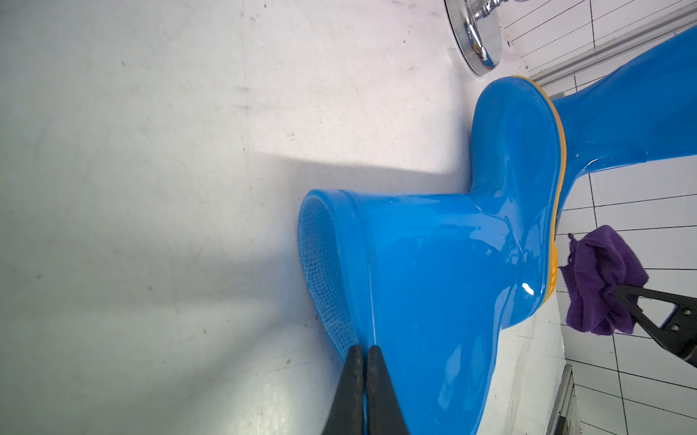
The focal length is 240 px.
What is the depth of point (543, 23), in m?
0.52
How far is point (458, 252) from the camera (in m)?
0.17
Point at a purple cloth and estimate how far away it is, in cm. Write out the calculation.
Pixel: (603, 265)
Endpoints: (598, 228), (611, 333)
Apparent span = √((611 − 598)² + (333 − 228)²) = 106 px
Actual span ≈ 13.8 cm
Depth = focal length × actual span / apparent span = 240 × 13.8 / 106 = 31.2 cm
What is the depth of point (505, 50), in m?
0.48
